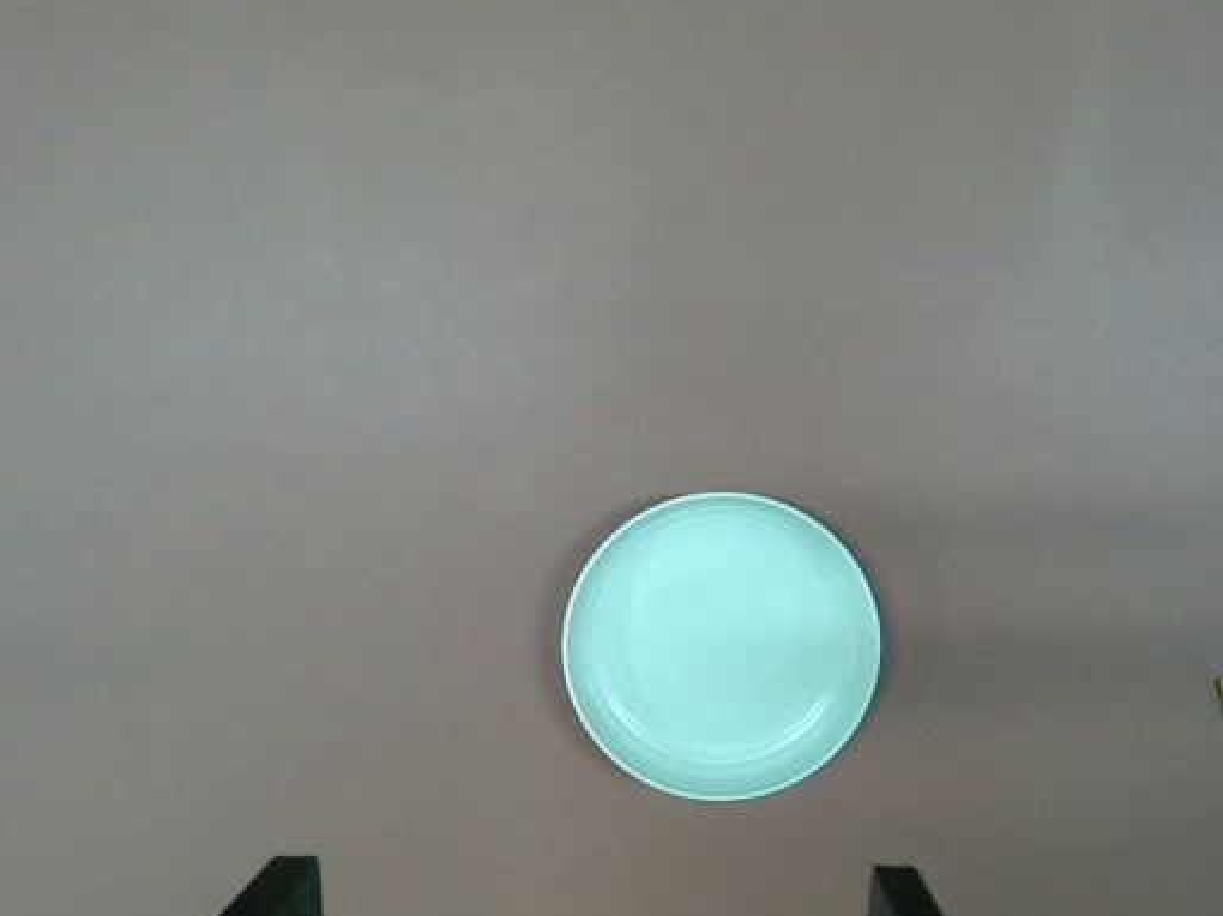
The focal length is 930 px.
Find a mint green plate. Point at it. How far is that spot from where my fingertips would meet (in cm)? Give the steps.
Where the fingertips would meet: pixel (599, 910), depth ≈ 16.4 cm
Mint green plate: pixel (723, 619), depth ≈ 60.3 cm
Ahead = object depth − fingertip depth = 60.3 − 16.4 = 43.9 cm
Right of the fingertips ≈ 5.3 cm
Down from the fingertips ≈ -2.3 cm
Total distance = √(ahead² + right² + down²) = √(43.9² + 5.3² + (-2.3)²) = 44.3 cm
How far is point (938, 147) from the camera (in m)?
0.563
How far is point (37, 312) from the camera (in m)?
0.572
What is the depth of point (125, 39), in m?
0.548
